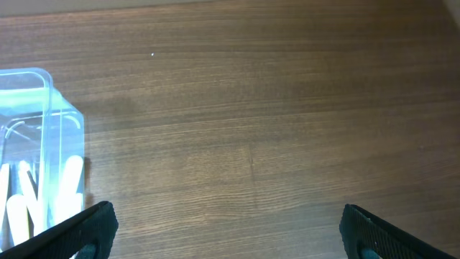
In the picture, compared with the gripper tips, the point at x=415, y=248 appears lower.
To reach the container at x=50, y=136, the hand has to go left.
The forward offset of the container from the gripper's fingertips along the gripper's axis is 14.8 centimeters.
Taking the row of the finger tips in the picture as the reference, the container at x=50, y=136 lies above it.
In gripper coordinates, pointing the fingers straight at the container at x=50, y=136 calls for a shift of 19.0 centimeters to the left and 3.8 centimeters down.
